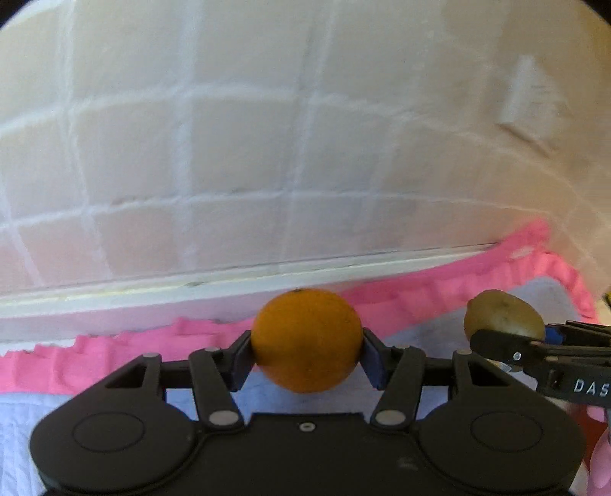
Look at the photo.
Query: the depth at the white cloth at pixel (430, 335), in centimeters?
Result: 26.7
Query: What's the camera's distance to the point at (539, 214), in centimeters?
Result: 37.9
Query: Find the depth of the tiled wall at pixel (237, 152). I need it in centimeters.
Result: 16.9
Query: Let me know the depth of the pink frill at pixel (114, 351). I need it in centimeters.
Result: 18.5
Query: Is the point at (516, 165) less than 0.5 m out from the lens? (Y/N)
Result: Y.
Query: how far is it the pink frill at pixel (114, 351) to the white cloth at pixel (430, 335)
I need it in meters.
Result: 0.294
